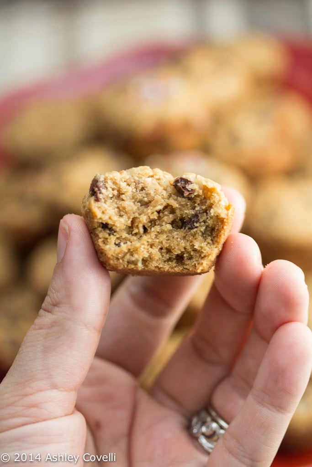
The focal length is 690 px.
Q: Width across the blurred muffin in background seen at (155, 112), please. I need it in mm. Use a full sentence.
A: To grasp the blurred muffin in background seen at (155, 112), the gripper must open about 50 mm.
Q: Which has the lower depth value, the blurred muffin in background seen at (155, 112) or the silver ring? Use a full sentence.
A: Of the two, the blurred muffin in background seen at (155, 112) and the silver ring, the one nearest the camera is the silver ring.
